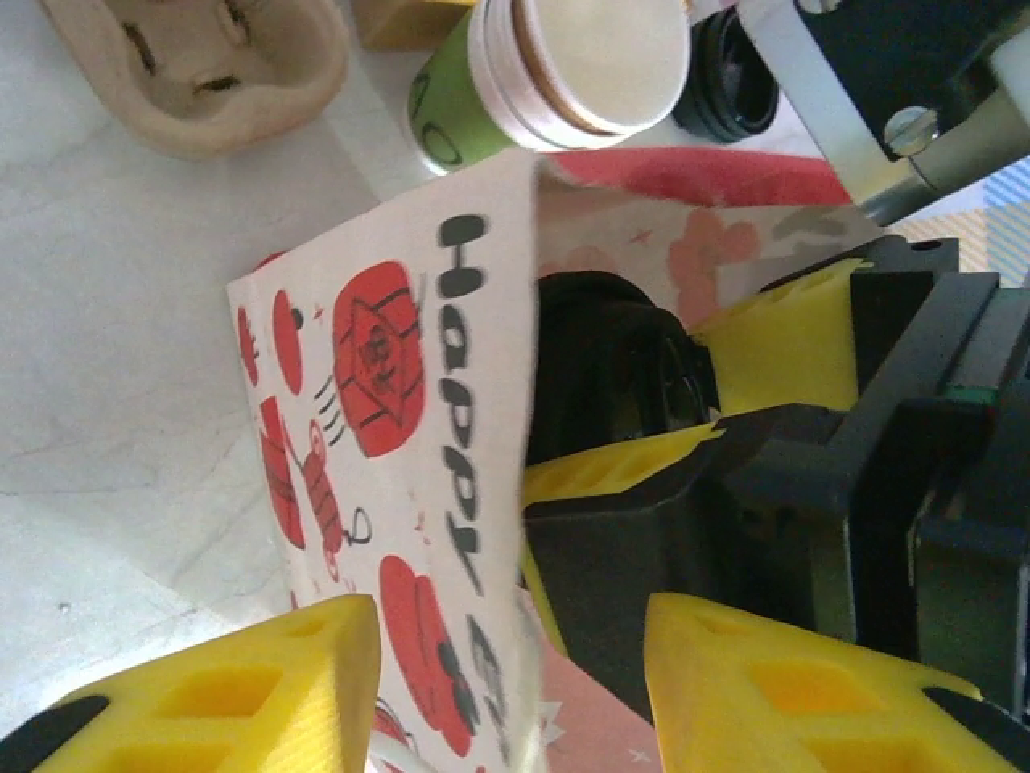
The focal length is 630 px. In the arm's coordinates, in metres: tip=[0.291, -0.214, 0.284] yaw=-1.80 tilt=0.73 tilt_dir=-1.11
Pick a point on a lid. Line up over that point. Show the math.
Lid: at (620, 379)
Where the gripper would land: (204, 455)
Offset right in the image ≈ 0.059 m
Offset up in the image ≈ 0.036 m
Image right, in the arm's axes = (cos(yaw), sin(yaw)) = (cos(-1.80), sin(-1.80)) = (-0.227, -0.974)
Image up, in the arm's axes = (-sin(yaw), cos(yaw)) = (0.974, -0.227)
Move = offset right × image right + offset up × image up = 0.059 × (-0.227, -0.974) + 0.036 × (0.974, -0.227) = (0.022, -0.066) m
Goal = tip + move = (0.291, -0.214) + (0.022, -0.066) = (0.313, -0.280) m
Distance to move = √(0.022² + (-0.066)²) = 0.070 m
Lined up to begin with (within 0.02 m)? 0.070 ≥ 0.02, so no
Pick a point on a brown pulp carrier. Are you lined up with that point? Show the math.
Brown pulp carrier: at (201, 66)
Where the gripper would land: (204, 455)
Offset right in the image ≈ -0.004 m
Offset up in the image ≈ 0.180 m
Image right, in the arm's axes = (cos(yaw), sin(yaw)) = (cos(-1.80), sin(-1.80)) = (-0.227, -0.974)
Image up, in the arm's axes = (-sin(yaw), cos(yaw)) = (0.974, -0.227)
Move = offset right × image right + offset up × image up = -0.004 × (-0.227, -0.974) + 0.180 × (0.974, -0.227) = (0.176, -0.037) m
Goal = tip + move = (0.291, -0.214) + (0.176, -0.037) = (0.467, -0.251) m
Distance to move = √(0.176² + (-0.037)²) = 0.180 m
Lined up (within 0.02 m)? 0.180 ≥ 0.02, so no
